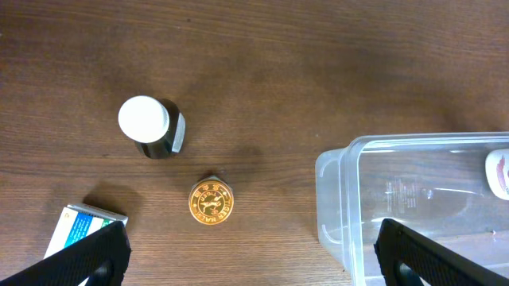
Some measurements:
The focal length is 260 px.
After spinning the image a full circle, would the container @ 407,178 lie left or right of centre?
right
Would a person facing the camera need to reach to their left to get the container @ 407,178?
yes
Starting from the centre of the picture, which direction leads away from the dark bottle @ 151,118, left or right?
right
